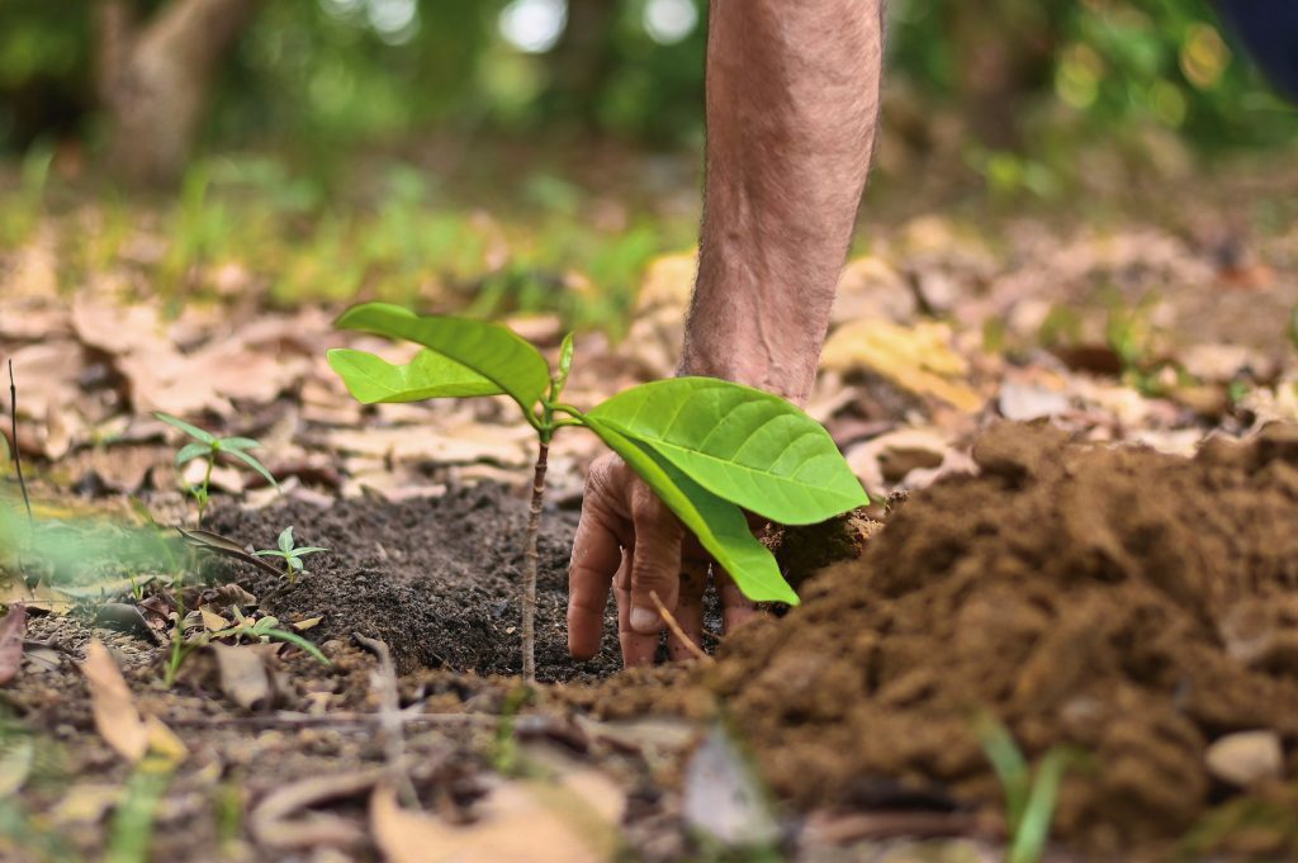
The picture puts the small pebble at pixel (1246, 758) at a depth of 0.691m.
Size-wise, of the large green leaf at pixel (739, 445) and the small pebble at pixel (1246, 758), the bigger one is the large green leaf.
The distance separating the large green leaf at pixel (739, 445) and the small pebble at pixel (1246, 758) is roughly 0.269m.
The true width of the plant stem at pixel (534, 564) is 0.007m.
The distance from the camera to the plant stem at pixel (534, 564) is 0.897m.
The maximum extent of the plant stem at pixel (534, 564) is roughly 0.111m.
